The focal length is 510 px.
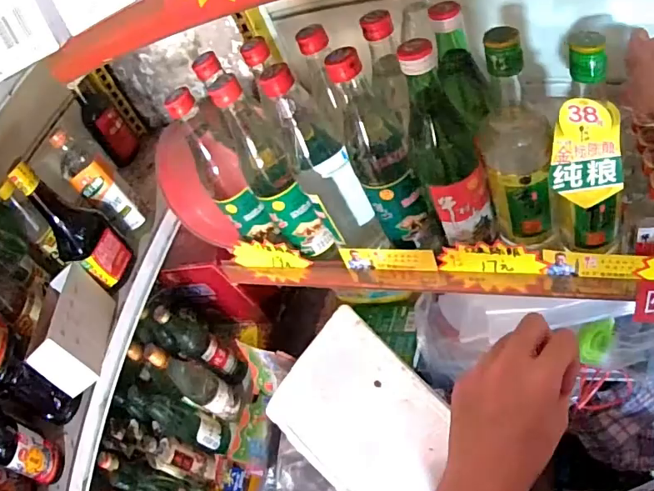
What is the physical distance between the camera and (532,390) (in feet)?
0.964

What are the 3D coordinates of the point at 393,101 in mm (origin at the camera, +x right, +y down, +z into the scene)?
(58, -140, 488)

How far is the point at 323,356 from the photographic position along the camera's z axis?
818 mm

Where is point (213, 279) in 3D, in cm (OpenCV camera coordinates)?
(-25.2, 6.5, 110.1)

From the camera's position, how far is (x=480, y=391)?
322mm

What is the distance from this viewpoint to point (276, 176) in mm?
561

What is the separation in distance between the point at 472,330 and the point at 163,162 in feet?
1.941

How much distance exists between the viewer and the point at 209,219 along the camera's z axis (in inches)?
35.59

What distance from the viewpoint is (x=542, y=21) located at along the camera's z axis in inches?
23.07

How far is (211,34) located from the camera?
0.927 metres

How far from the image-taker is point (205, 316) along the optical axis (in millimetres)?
1227

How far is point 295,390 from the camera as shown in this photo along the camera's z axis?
0.846 meters

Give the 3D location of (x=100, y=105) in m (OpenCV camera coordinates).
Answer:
(-0.543, -0.315, 1.067)
